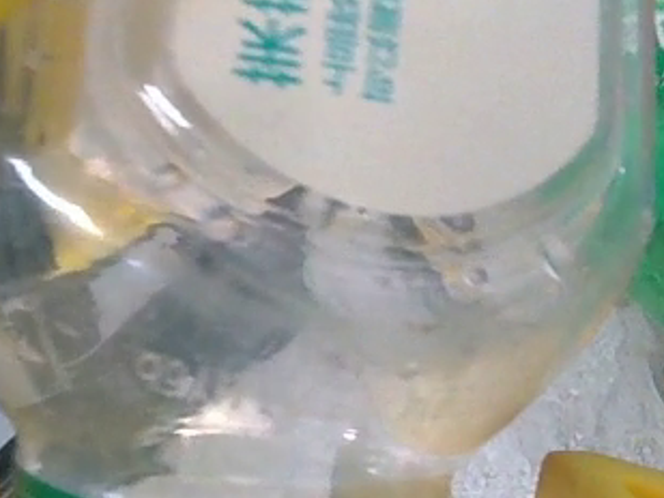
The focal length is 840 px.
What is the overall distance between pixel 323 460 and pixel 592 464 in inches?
1.46

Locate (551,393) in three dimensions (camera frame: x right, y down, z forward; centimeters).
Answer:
(5.5, 3.6, 22.1)

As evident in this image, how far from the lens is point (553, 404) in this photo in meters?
0.219

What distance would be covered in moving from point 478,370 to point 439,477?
12 millimetres

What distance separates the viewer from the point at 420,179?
59 mm

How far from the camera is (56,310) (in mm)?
62

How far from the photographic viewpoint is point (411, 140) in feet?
0.190

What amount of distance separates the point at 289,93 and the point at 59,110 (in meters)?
0.016

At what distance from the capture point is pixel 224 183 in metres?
0.058

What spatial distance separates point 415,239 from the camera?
6.1cm

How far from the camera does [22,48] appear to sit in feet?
0.181

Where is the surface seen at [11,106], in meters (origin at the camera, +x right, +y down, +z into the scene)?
(-0.023, -0.010, 0.057)

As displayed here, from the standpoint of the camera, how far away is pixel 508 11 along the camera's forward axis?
59 millimetres

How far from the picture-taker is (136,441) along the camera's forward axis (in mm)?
64

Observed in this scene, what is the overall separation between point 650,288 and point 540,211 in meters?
0.121

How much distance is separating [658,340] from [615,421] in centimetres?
2.2

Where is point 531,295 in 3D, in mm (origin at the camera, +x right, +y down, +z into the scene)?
(15, 3, 65)
